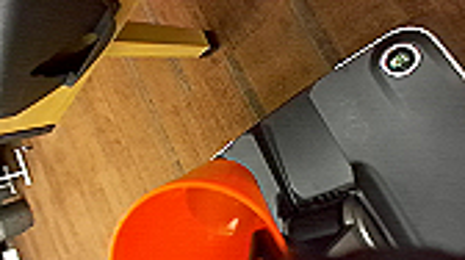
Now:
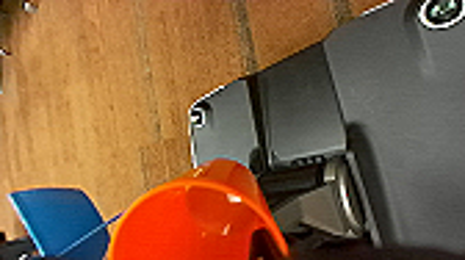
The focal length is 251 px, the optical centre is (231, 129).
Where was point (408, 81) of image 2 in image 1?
[390, 119]
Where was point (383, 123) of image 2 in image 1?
[380, 158]
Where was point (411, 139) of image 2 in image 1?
[408, 167]
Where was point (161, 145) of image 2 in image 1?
hidden
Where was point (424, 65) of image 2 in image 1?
[398, 104]
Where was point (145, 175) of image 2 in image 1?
hidden
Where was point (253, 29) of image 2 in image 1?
[242, 76]
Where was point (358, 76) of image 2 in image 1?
[347, 121]
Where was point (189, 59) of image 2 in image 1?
[193, 113]
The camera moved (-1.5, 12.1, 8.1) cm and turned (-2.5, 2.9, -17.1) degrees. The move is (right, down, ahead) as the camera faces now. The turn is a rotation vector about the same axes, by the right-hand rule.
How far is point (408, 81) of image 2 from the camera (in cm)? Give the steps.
In image 1: (390, 119)
Lens distortion: small
Corrected for the turn = (390, 119) rotated by (2.5, -2.9, 17.1) degrees = (370, 153)
Parallax in y = 153 - 81 = 72 px
Pixels from centre = 153 - 129 = 24 px
Depth = (focal length · move down - pixels from centre · move ahead) / parallax = (251 · 12.1 - 24 · 8.1) / 72 = (3037.1 - 194.4) / 72 = 2842.7 / 72 = 39.5 cm
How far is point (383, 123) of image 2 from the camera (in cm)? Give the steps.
In image 1: (380, 158)
Lens distortion: small
Corrected for the turn = (380, 158) rotated by (2.5, -2.9, 17.1) degrees = (350, 186)
Parallax in y = 186 - 123 = 63 px
Pixels from centre = 186 - 129 = 57 px
Depth = (focal length · move down - pixels from centre · move ahead) / parallax = (251 · 12.1 - 57 · 8.1) / 63 = (3037.1 - 461.7) / 63 = 2575.4 / 63 = 40.9 cm
